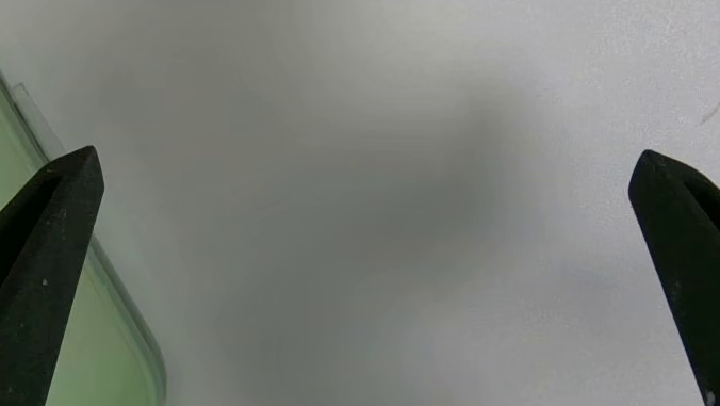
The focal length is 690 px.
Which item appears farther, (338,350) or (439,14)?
(338,350)

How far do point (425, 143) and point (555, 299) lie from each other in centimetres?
6.2

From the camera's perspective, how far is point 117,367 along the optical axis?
0.250 metres

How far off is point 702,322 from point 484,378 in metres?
0.132

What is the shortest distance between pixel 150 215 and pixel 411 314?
0.316ft

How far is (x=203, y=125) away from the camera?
22.8 cm

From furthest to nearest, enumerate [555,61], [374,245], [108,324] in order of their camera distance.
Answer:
[108,324] → [374,245] → [555,61]

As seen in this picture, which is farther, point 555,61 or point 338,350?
point 338,350

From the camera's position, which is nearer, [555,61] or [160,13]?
[555,61]

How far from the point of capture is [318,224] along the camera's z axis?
0.226 meters

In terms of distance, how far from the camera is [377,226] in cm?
22.2

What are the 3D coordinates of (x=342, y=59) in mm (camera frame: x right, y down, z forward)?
(-6, -45, 215)

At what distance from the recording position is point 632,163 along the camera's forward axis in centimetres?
20.3

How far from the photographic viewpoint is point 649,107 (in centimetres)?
20.0

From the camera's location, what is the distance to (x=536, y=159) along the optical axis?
208 millimetres

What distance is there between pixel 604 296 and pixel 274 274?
103mm

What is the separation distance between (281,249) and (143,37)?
8.5 centimetres

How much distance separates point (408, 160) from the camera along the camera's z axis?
0.216 metres

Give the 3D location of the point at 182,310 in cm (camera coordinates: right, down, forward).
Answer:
(-6.3, 3.8, 24.2)

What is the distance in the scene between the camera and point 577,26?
0.200 m

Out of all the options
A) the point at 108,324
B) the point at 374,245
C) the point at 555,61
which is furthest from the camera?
the point at 108,324

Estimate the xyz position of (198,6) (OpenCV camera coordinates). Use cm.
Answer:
(-5.3, -6.4, 22.2)

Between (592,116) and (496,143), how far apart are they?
27 millimetres
